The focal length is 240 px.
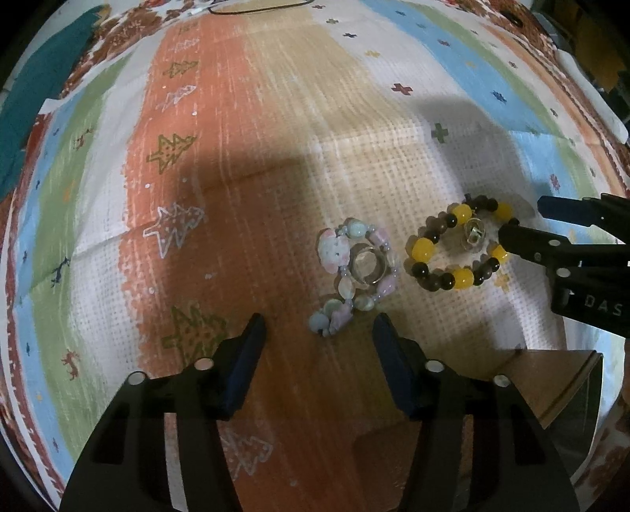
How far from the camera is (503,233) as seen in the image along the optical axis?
4.67 inches

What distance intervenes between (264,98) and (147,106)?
12.4cm

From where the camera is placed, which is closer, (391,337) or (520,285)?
(391,337)

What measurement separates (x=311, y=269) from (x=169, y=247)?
8.4 cm

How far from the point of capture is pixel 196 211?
12.9cm

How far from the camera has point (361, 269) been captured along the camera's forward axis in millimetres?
125

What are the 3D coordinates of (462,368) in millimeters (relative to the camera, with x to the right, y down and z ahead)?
(85, 64, 114)

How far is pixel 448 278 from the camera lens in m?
0.120

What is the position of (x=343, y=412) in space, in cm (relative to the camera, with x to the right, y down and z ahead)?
(1.3, 7.9, 10.7)

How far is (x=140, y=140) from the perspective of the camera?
140mm

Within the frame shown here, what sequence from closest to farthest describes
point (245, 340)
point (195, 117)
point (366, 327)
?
point (245, 340) < point (366, 327) < point (195, 117)

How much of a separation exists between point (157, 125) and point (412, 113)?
20.4 cm

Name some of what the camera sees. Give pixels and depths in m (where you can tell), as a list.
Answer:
- brown box (559,386)
- striped cloth (276,118): 0.146 m

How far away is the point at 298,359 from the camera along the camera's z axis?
4.43 inches

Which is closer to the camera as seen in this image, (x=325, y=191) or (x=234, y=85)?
(x=325, y=191)

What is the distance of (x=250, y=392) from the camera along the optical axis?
0.105m

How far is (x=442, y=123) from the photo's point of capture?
0.148m

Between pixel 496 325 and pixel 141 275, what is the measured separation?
222 millimetres
